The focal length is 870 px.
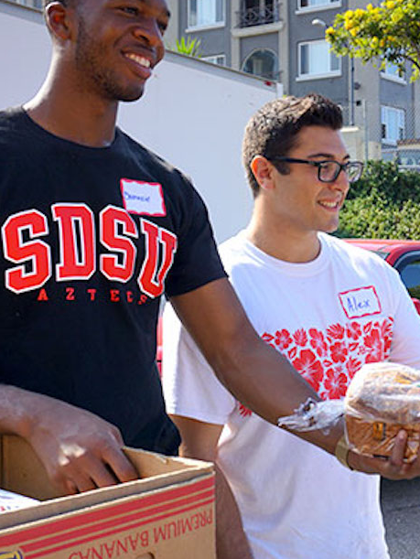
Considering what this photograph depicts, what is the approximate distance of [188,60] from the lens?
1050 centimetres

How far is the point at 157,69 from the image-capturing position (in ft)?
32.6

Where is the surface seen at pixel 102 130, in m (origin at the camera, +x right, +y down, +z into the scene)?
(-0.24, -0.33, 1.96)

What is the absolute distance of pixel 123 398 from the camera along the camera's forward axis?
1806 millimetres

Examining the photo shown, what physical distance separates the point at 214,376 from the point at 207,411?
92 mm

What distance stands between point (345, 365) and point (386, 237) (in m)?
13.8

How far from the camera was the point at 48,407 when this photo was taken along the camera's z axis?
1423mm

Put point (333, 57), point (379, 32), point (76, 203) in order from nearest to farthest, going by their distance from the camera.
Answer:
point (76, 203), point (379, 32), point (333, 57)

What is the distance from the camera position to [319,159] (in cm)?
258

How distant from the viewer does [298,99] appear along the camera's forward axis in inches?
103

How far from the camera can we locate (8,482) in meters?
1.54

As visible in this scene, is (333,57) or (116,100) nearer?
(116,100)

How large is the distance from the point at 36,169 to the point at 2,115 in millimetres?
167

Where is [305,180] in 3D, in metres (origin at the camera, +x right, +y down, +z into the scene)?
(0.28, -0.29, 2.57)

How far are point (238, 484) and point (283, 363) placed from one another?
17.5 inches

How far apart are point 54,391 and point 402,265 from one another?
5.10 meters

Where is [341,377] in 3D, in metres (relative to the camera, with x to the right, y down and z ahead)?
(0.35, 0.26, 2.35)

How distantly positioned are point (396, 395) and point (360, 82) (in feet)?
110

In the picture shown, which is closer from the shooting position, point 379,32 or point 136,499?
point 136,499

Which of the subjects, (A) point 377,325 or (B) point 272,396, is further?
(A) point 377,325

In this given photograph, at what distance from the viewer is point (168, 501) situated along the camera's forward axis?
1.14 m

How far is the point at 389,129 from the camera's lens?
115 ft

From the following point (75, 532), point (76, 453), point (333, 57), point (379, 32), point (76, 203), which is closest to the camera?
point (75, 532)
